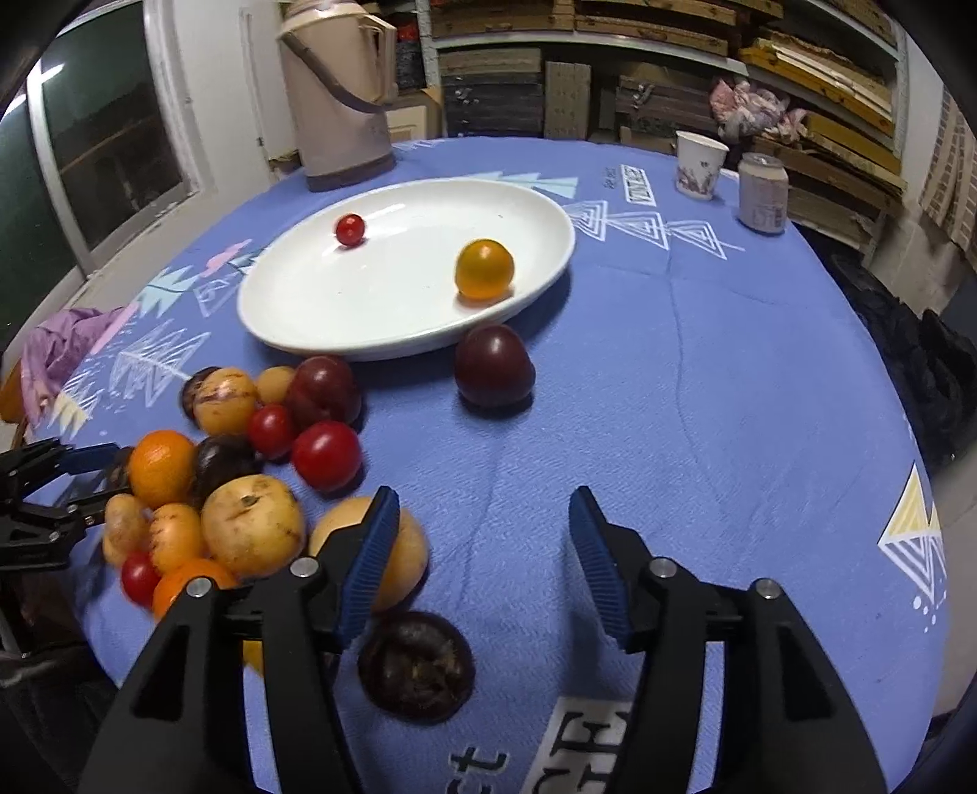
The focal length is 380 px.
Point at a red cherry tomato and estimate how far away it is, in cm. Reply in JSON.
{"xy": [350, 229], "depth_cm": 29.4}
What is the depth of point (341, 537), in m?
0.090
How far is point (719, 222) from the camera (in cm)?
33.7
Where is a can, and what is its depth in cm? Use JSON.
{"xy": [762, 193], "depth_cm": 28.8}
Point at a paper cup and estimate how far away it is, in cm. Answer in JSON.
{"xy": [700, 163], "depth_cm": 34.8}
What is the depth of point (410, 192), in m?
0.337
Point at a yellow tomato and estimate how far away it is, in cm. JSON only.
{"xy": [484, 269], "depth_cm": 21.4}
